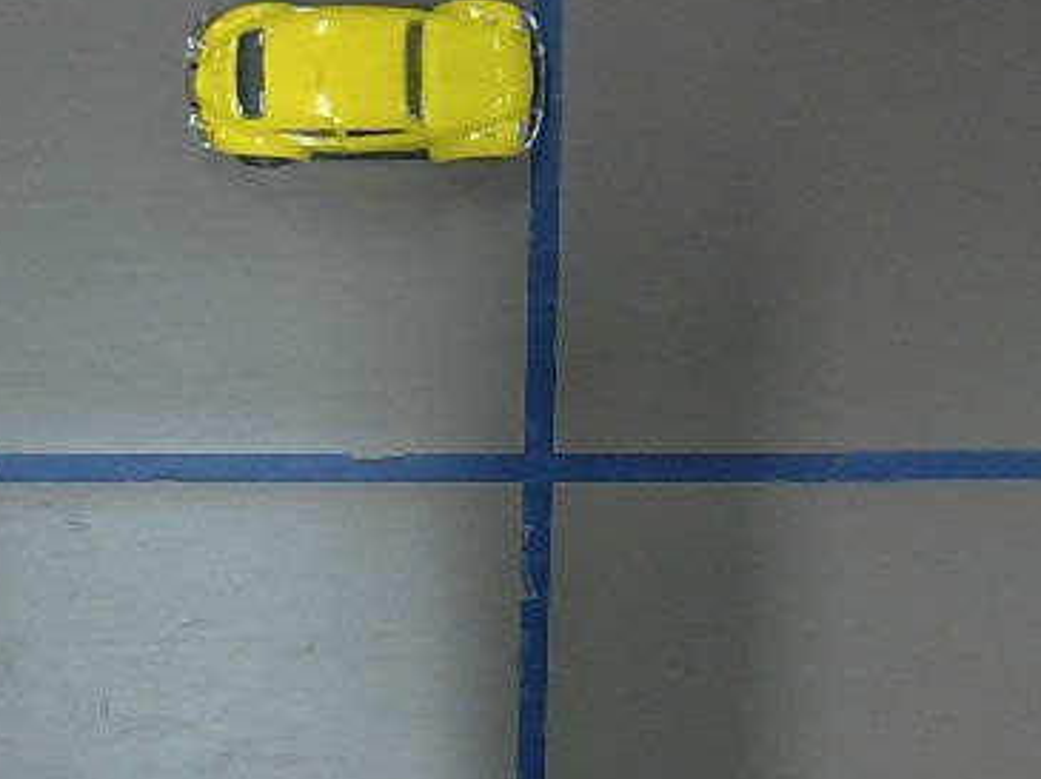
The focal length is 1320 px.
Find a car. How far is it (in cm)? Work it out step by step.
Position in the image: (292, 84)
Opposite edges: (186, 86), (543, 77)
Size in the image = sqrt((543 - 186)**2 + (86 - 77)**2) = 357 px
Actual size ~ 11.3 cm
Depth = focal length * actual size / size in the image = 1320 * 11.3 / 357 = 41.8 cm
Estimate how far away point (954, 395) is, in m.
0.447
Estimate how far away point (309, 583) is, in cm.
46.4
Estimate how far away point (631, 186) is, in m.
0.436
